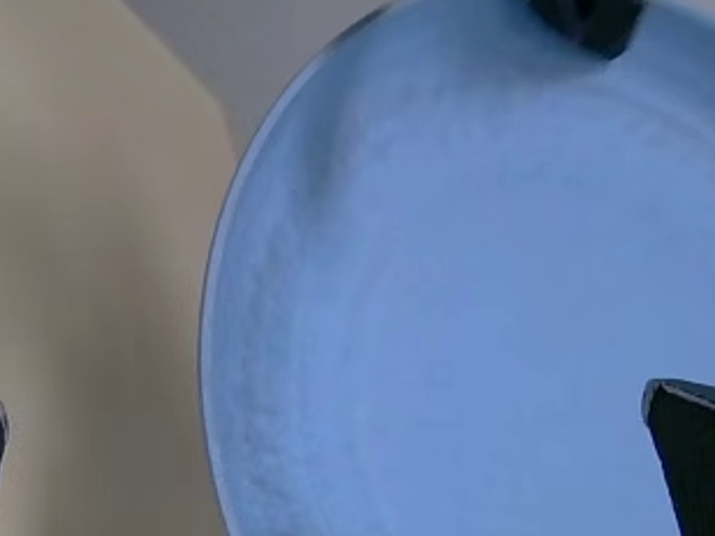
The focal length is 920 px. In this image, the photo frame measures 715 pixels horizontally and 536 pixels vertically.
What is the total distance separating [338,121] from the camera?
0.654 ft

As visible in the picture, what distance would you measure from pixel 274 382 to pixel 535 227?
7.8cm

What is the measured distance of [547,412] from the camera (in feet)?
0.67

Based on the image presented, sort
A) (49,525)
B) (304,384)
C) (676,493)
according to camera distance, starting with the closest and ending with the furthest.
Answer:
1. (676,493)
2. (304,384)
3. (49,525)

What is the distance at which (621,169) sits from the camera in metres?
0.23

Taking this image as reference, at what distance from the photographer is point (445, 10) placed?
0.702 ft

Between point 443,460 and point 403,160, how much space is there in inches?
2.65

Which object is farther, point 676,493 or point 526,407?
point 526,407

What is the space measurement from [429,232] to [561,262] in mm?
33

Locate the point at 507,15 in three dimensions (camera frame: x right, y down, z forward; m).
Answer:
(0.034, -0.058, 0.226)

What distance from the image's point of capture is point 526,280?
216mm

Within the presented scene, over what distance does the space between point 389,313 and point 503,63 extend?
67mm

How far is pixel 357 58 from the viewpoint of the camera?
0.657ft

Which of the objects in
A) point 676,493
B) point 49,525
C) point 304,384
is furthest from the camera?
point 49,525

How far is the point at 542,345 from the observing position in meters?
0.21

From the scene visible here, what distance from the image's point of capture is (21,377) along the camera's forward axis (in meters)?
0.33

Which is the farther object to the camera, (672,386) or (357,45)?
(357,45)

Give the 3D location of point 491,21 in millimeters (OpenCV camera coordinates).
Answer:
(30, -56, 223)

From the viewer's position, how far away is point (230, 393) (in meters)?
0.17

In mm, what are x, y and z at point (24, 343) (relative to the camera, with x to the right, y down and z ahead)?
(-129, 29, 342)

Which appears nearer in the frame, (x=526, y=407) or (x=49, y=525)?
(x=526, y=407)

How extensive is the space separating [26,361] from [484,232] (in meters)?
0.20

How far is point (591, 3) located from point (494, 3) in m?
0.03
